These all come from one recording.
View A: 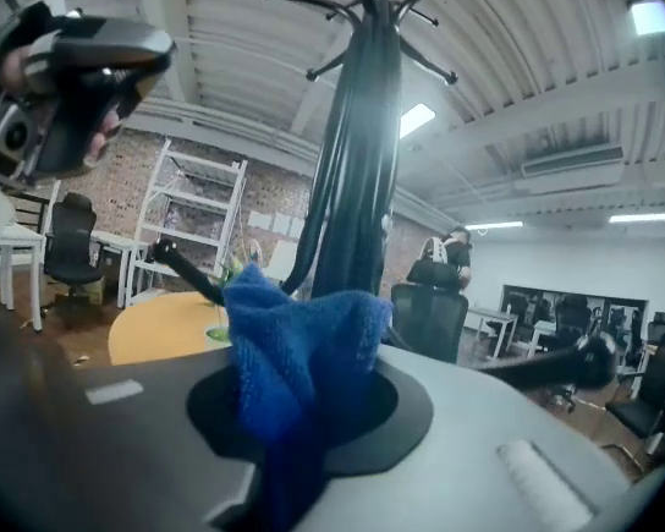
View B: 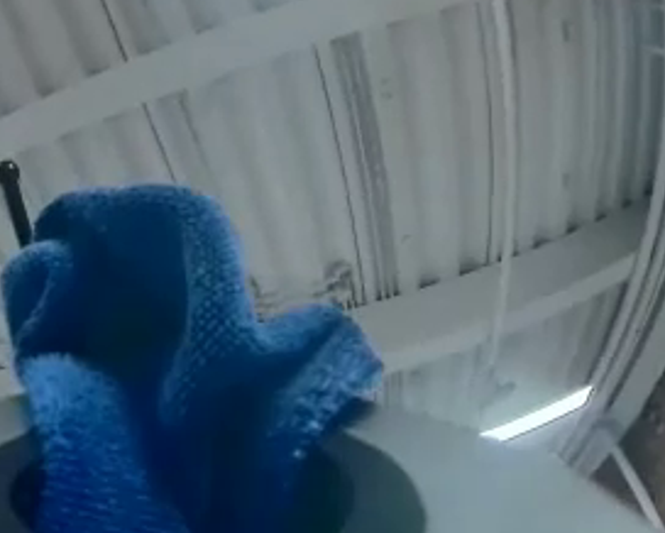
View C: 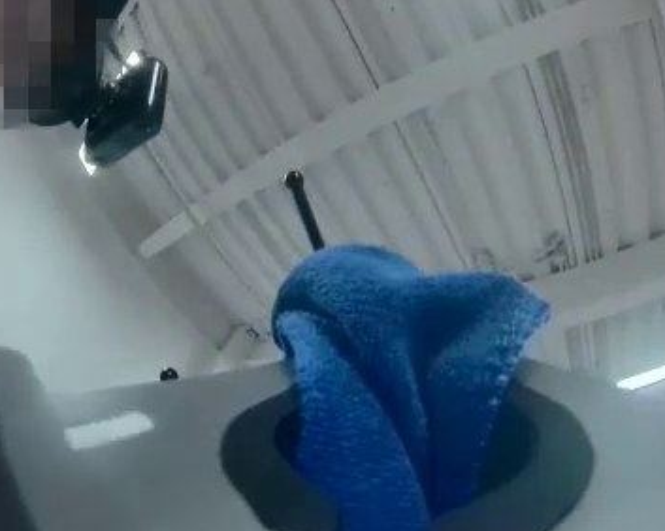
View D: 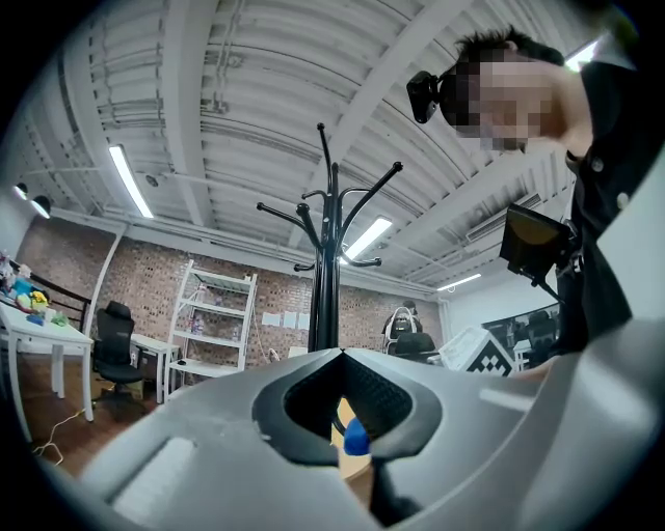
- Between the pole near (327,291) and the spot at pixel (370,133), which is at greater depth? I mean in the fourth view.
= spot at pixel (370,133)
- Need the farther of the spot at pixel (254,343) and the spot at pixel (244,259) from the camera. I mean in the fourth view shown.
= spot at pixel (244,259)
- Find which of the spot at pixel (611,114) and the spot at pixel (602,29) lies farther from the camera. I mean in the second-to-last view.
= spot at pixel (611,114)
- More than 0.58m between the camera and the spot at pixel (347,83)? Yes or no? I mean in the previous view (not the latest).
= yes
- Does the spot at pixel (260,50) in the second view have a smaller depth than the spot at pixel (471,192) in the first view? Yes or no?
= yes
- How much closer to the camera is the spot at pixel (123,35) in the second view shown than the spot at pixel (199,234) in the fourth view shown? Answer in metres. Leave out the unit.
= 1.01
